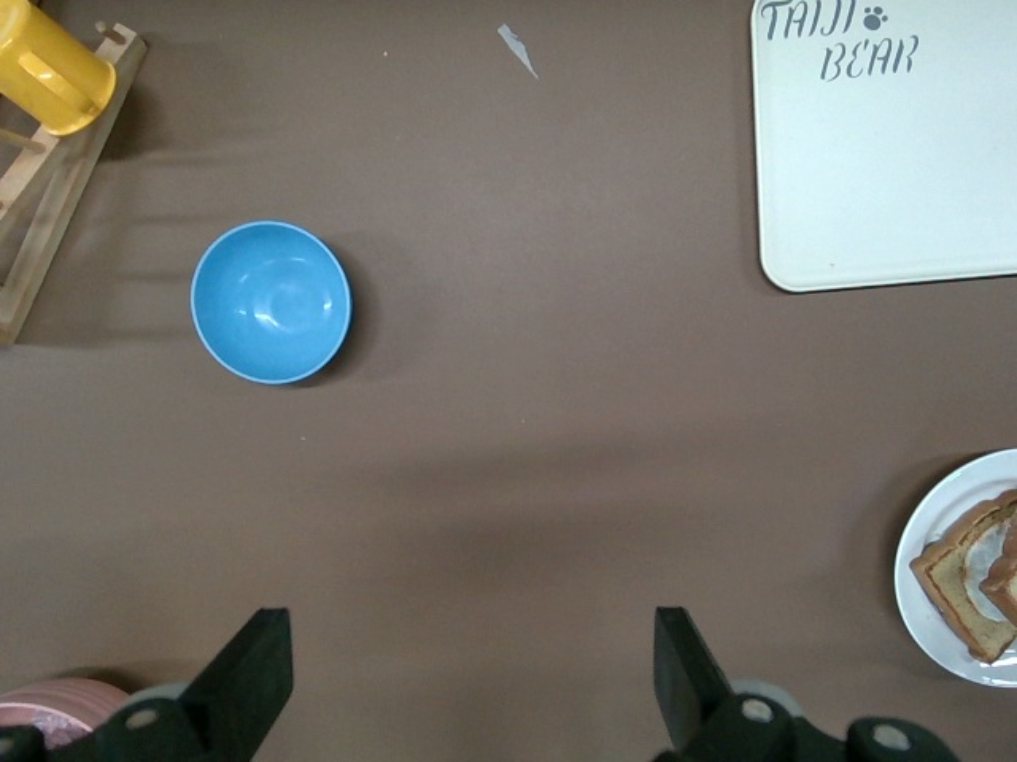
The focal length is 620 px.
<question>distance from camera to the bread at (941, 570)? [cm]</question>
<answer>The camera is 53.6cm from the bread at (941, 570).</answer>
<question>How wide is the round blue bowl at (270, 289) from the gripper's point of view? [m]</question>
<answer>0.129m</answer>
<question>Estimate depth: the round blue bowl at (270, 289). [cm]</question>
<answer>54.4cm from the camera.</answer>
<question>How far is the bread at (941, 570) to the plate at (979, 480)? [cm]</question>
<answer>Approximately 9.0cm.</answer>
